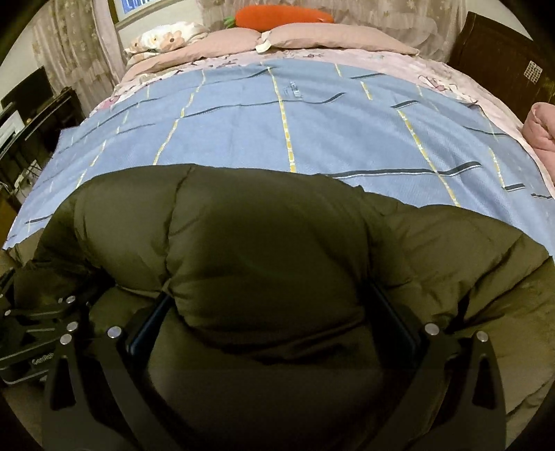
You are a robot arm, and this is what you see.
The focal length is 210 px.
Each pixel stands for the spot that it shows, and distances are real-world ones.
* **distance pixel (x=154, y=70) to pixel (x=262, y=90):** 74.4 centimeters
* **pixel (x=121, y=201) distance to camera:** 8.7 centimeters
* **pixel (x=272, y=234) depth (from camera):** 8.4 centimeters
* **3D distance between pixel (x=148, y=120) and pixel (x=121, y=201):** 30.6 centimeters
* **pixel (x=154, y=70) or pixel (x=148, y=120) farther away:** pixel (x=154, y=70)
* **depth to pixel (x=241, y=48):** 61.9 centimeters
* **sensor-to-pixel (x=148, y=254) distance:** 8.6 centimeters
